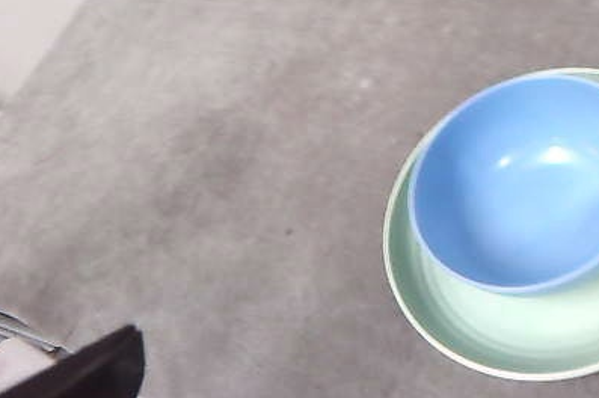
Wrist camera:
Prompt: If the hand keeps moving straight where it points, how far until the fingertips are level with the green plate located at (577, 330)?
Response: Still 21.4 centimetres.

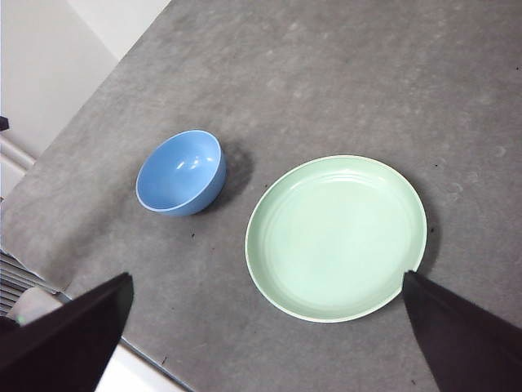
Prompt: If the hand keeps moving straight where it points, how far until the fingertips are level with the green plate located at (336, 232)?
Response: Still 27.1 centimetres.

